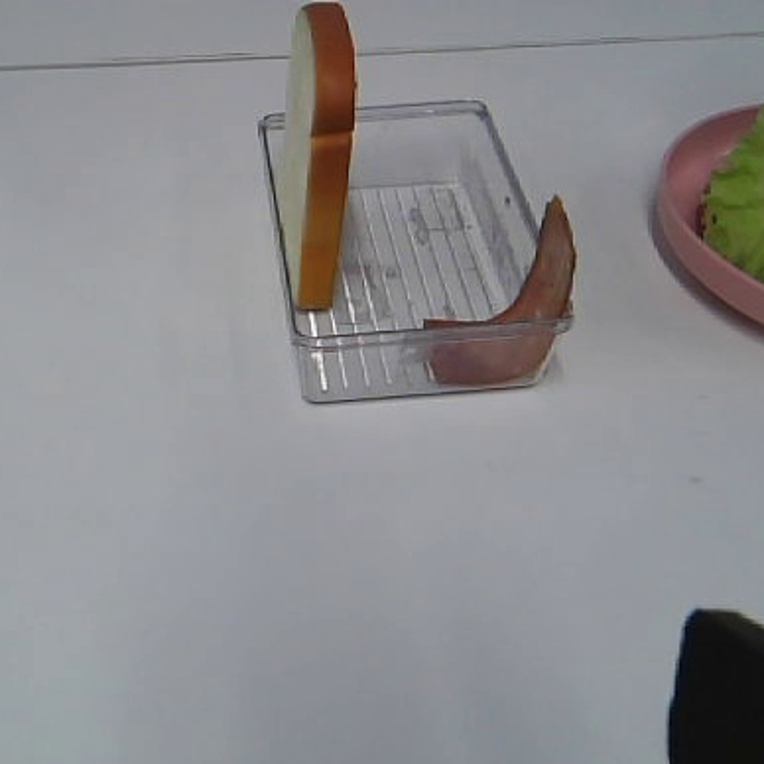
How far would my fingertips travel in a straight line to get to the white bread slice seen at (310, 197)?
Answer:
38 centimetres
